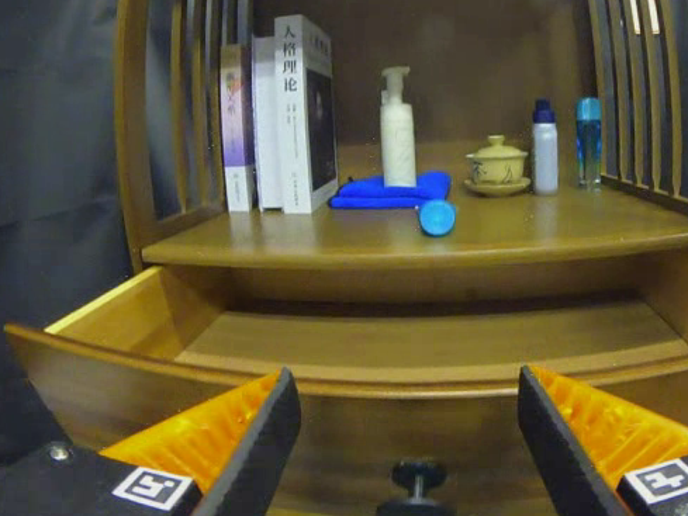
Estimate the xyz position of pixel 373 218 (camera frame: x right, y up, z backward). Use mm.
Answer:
(32, 49, -501)

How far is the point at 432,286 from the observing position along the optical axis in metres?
0.50

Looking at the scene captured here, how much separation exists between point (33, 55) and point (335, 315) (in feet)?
3.00

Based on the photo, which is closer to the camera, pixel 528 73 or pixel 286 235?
pixel 286 235

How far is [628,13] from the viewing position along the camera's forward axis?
1.353ft

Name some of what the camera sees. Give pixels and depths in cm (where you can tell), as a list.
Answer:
- brown wooden cabinet (417,80)
- lidded ceramic cup (497,165): 54.8 cm
- folded blue cloth (389,191): 55.8 cm
- small blue cylinder (438,217): 40.5 cm
- countertop (585,228): 37.5 cm

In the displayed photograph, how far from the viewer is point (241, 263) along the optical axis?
393 millimetres

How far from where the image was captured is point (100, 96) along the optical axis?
908mm

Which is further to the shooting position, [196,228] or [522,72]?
[522,72]

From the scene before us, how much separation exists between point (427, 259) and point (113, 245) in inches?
32.46

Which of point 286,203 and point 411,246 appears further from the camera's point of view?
point 286,203

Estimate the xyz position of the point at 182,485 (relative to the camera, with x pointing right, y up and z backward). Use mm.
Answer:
(-35, -57, -82)

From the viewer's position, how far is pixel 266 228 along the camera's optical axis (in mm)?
483

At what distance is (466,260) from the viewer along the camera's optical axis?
356 mm

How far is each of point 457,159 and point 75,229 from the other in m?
0.82

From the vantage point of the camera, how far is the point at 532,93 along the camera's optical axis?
2.017 ft

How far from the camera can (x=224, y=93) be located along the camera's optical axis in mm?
537

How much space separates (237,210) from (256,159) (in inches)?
3.24
